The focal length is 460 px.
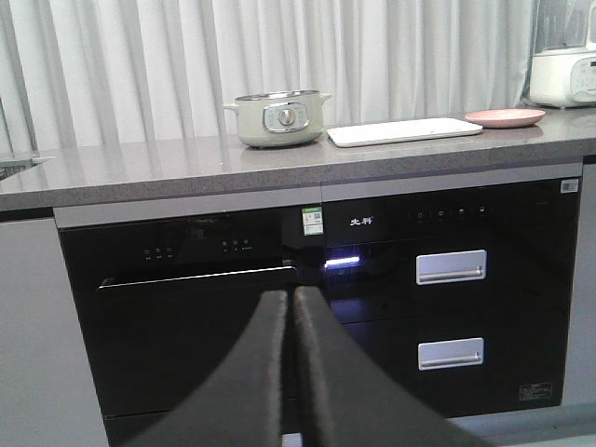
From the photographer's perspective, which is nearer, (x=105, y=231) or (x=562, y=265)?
(x=105, y=231)

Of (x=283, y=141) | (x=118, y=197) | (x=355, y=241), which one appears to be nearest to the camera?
(x=118, y=197)

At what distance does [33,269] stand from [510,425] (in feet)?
4.117

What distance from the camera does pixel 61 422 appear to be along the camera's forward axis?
1.114 metres

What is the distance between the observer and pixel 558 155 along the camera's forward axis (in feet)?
3.331

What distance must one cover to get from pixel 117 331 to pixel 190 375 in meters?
0.222

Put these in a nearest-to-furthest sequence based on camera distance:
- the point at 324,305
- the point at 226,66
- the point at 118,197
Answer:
the point at 324,305
the point at 118,197
the point at 226,66

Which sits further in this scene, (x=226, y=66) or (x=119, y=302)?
(x=226, y=66)

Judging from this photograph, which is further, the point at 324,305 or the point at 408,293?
the point at 408,293

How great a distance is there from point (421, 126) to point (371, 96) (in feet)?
1.019

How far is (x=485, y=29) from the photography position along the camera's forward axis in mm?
1548

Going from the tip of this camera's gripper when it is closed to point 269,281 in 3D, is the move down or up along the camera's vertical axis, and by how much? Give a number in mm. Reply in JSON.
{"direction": "down", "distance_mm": 152}

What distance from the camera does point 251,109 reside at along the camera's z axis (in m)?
1.195

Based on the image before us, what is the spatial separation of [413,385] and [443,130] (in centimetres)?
66.5

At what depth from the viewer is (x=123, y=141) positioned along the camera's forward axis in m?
1.621

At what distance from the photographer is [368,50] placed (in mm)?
1542

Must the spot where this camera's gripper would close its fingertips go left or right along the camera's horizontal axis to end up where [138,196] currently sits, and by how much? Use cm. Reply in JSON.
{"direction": "left", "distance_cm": 31.3}

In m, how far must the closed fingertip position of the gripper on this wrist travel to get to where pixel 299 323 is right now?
0.019

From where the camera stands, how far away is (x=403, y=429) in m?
0.061

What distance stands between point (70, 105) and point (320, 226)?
3.450 ft

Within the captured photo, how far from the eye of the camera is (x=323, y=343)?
0.289 feet

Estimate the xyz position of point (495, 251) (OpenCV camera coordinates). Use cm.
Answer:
(48.9, 11.6, 109.1)

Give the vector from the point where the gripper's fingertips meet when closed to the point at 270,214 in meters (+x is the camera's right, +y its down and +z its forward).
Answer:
(-0.040, -0.003, 0.918)

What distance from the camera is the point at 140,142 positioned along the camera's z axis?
160.7 centimetres

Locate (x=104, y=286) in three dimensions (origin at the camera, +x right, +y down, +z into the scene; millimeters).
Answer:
(-400, 183, 1011)

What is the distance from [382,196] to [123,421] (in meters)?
0.859

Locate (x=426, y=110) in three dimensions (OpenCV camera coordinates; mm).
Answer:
(485, -324, 1622)
